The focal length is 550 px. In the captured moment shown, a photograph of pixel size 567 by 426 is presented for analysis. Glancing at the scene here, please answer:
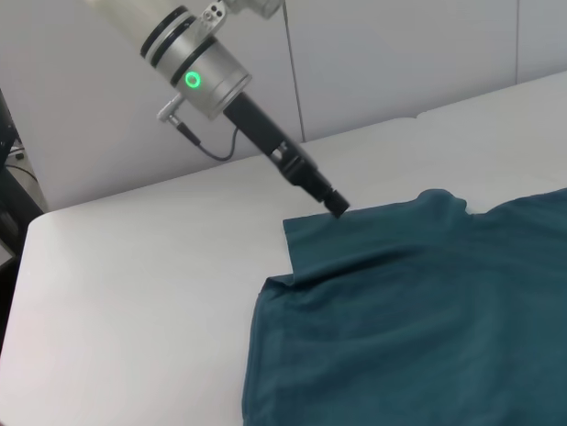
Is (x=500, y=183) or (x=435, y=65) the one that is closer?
(x=500, y=183)

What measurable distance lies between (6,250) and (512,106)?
176.4cm

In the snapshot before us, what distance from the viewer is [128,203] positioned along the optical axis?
77.6 centimetres

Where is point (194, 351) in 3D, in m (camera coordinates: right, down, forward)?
(-0.074, 0.116, 0.468)

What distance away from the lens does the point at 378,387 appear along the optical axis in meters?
0.391

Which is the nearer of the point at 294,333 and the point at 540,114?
the point at 294,333

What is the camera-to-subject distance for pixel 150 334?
500 mm

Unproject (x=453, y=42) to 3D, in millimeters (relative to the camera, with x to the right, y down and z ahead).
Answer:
(266, -266, 876)

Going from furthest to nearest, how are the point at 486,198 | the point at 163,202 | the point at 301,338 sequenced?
1. the point at 163,202
2. the point at 486,198
3. the point at 301,338

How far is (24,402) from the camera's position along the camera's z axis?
449mm

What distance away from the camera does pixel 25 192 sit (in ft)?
6.757

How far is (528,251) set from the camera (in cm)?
50.2

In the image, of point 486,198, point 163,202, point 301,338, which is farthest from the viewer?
point 163,202

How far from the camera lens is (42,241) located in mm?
713

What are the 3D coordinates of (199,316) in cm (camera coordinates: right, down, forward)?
(-7.7, 9.5, 51.1)

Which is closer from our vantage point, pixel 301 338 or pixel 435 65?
pixel 301 338

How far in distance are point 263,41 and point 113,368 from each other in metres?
0.507

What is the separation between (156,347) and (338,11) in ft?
1.800

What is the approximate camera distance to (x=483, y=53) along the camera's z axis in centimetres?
90.2

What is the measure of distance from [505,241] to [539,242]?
0.029 m

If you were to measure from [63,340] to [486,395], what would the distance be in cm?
36.7

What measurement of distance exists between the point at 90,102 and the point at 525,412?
647 millimetres

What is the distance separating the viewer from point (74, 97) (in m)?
0.756
